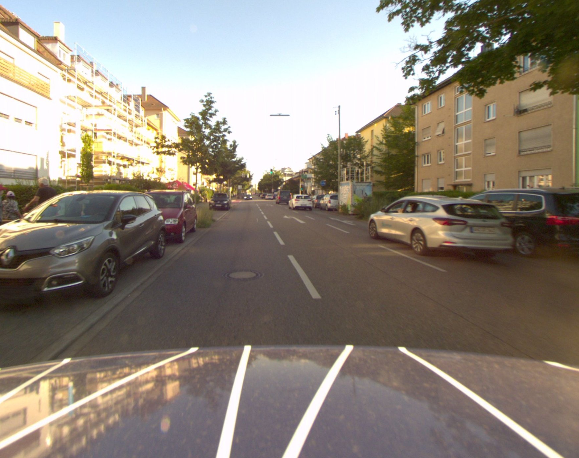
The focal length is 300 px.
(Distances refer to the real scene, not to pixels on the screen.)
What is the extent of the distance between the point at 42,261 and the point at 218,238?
7375 mm

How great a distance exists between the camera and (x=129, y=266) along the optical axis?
16.5ft

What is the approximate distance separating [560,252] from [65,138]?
2651 centimetres

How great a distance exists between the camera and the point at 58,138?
64.1ft

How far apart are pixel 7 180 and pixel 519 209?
21531 millimetres

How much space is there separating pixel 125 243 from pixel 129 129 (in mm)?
29916

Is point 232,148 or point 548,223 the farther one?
point 232,148

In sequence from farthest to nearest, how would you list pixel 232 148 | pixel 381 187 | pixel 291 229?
pixel 381 187, pixel 232 148, pixel 291 229

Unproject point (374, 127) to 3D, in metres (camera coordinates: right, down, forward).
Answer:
(12.33, -15.36, 46.30)

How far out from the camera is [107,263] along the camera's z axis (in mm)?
4342

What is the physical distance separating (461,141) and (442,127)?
2.93m

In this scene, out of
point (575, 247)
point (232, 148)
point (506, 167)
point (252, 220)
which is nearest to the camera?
point (575, 247)

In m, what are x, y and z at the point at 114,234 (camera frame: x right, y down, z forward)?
(-2.89, 0.11, 4.59)

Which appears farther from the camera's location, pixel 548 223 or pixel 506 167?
pixel 506 167

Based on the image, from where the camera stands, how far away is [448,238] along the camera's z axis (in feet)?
22.9

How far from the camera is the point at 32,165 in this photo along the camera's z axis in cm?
1559

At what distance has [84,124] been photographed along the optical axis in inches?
902

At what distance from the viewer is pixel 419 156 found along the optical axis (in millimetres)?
34991

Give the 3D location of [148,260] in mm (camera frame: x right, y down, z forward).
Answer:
(-3155, 701, 6365)

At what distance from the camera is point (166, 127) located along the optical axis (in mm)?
42295

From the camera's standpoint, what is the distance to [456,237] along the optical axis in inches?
268

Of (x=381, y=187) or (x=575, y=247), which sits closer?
(x=575, y=247)

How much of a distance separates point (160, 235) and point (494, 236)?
22.7 feet
